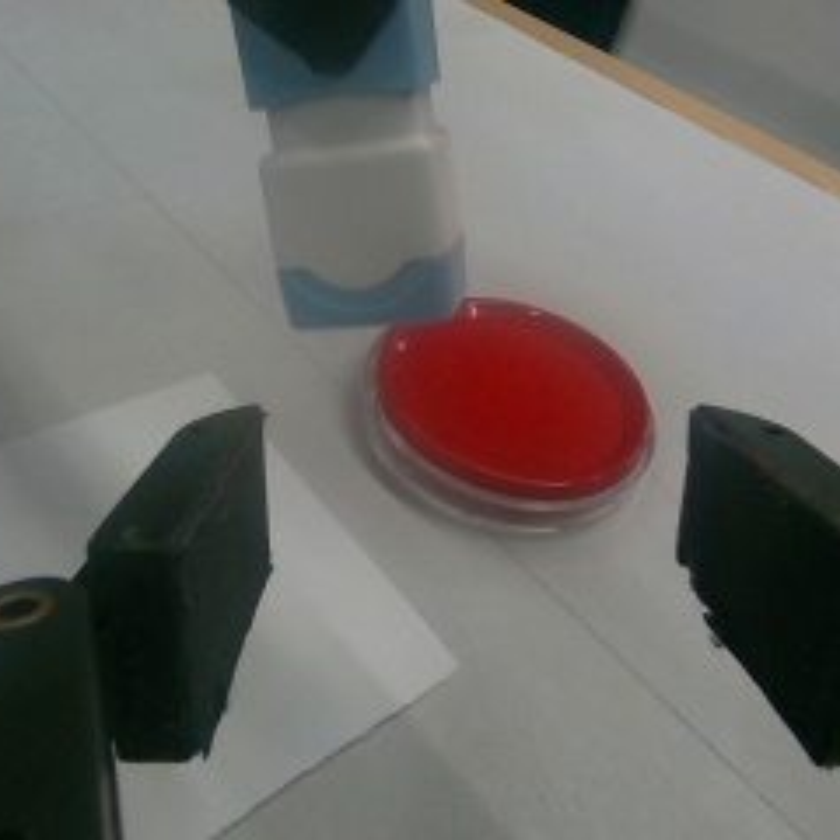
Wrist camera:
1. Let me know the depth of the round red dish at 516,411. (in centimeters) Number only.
20.0
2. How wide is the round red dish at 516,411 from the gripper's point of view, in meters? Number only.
0.075
